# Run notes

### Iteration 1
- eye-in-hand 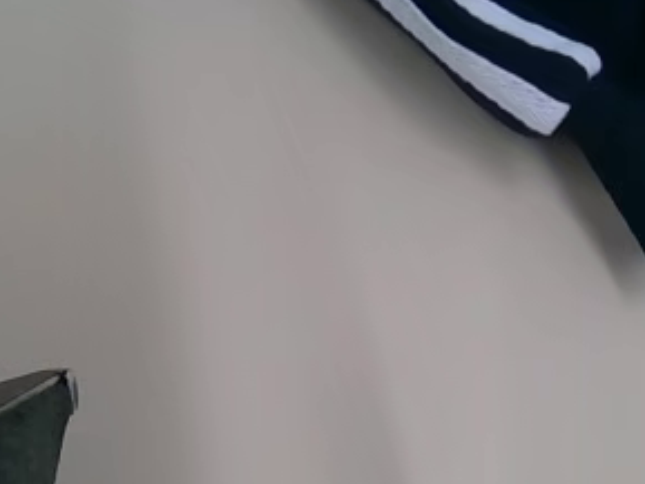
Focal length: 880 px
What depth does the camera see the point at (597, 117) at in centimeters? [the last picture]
22.0 centimetres.

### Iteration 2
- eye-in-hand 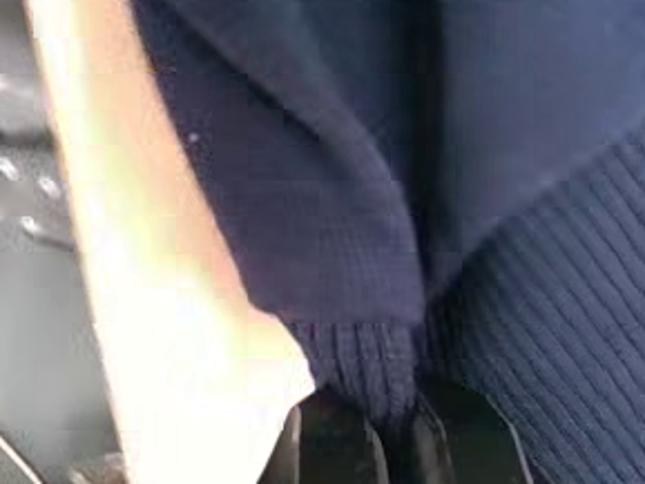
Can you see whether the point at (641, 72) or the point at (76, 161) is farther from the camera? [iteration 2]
The point at (76, 161).
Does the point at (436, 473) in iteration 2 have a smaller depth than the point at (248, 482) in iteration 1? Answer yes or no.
Yes.
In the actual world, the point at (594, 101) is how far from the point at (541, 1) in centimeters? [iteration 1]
3.6 centimetres.
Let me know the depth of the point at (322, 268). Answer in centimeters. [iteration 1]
21.9 centimetres.
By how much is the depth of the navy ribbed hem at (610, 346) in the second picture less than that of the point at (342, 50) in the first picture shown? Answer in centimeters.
16.2 centimetres.
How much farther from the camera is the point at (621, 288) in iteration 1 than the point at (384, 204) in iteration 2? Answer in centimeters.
13.6 centimetres.
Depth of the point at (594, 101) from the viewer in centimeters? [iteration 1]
22.0 centimetres.
